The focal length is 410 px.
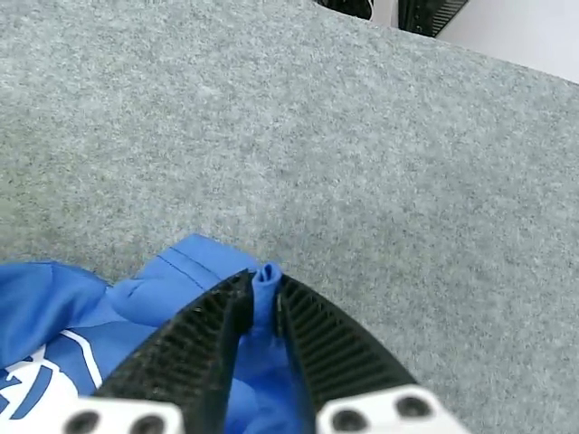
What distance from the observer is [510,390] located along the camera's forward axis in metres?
0.30

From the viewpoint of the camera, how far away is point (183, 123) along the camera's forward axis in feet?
0.98

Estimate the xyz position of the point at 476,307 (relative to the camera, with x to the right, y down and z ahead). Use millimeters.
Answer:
(145, 72, 312)

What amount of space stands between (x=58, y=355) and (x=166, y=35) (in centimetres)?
23.2

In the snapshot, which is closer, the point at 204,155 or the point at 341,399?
the point at 341,399

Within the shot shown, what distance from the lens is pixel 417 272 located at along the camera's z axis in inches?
12.19

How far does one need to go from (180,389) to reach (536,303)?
12.77 inches

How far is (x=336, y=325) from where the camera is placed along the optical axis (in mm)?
109

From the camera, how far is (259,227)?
293 millimetres

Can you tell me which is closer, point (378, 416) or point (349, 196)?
point (378, 416)

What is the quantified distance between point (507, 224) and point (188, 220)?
25.1 cm

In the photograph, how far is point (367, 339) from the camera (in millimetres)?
101

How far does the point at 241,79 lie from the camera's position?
0.32 meters

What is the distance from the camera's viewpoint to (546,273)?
1.081 ft

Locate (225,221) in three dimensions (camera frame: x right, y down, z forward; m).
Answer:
(-0.042, 0.007, 0.290)

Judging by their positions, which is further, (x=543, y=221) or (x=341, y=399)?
(x=543, y=221)

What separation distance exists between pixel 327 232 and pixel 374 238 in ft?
0.12

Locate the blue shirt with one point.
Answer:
(194, 272)
